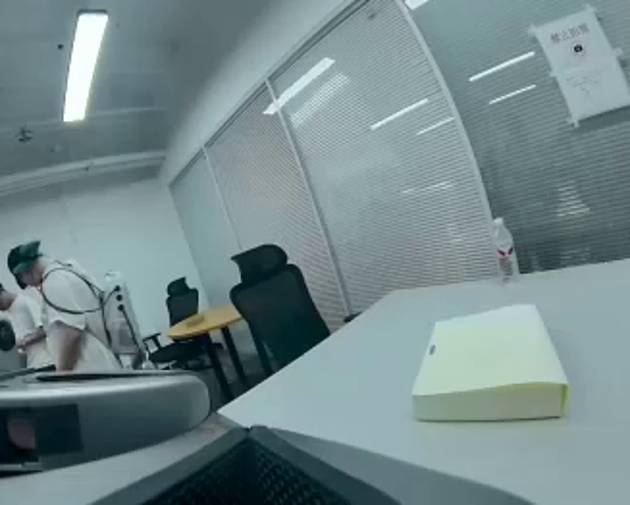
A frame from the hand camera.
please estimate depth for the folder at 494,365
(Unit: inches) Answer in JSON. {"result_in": 17.4}
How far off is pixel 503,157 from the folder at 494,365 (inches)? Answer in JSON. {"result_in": 49.5}
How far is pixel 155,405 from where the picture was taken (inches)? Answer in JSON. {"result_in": 3.6}
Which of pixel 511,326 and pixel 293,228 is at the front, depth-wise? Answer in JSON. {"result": "pixel 511,326"}
